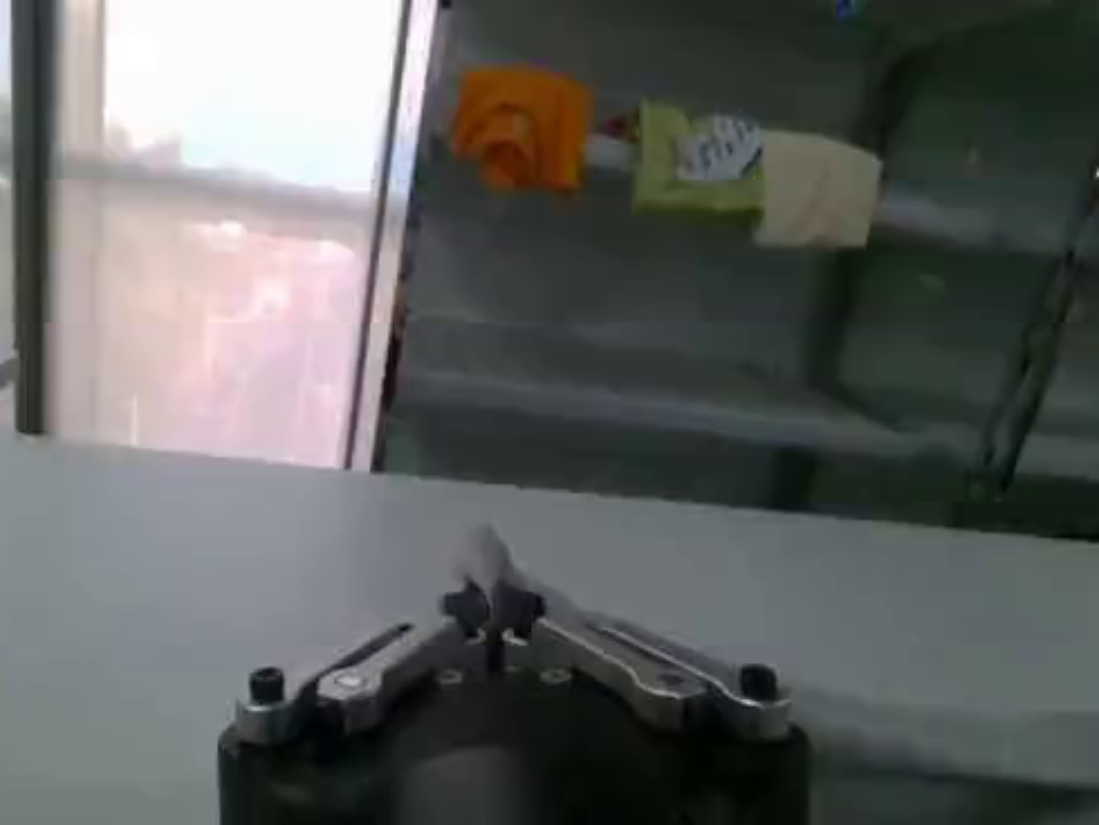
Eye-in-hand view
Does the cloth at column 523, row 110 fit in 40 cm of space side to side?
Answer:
Yep.
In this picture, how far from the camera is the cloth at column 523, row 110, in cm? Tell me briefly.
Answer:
Depth: 97.0 cm.
